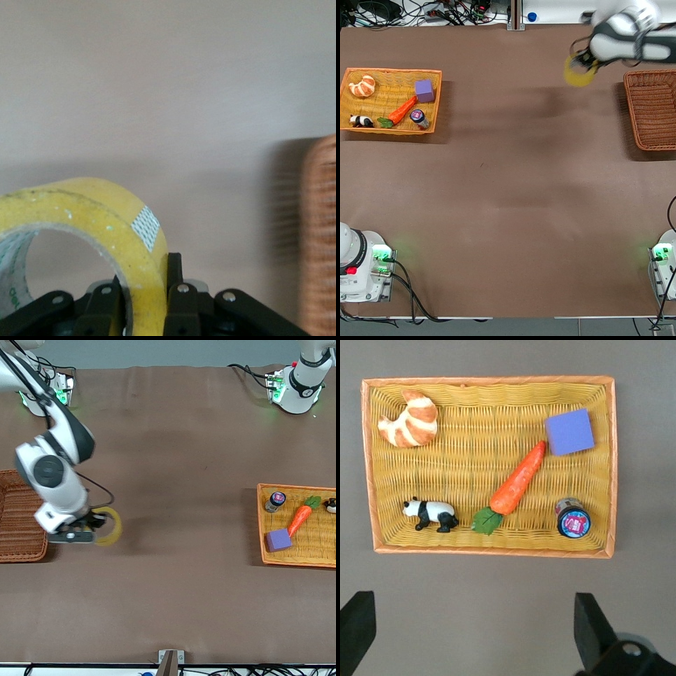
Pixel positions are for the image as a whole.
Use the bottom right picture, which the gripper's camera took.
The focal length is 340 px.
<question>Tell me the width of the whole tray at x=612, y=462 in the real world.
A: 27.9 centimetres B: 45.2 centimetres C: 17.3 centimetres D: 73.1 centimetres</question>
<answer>A</answer>
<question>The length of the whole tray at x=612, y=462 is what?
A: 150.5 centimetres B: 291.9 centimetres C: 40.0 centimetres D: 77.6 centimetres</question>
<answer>C</answer>
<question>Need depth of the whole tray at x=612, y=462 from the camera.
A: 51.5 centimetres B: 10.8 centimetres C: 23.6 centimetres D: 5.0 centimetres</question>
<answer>A</answer>
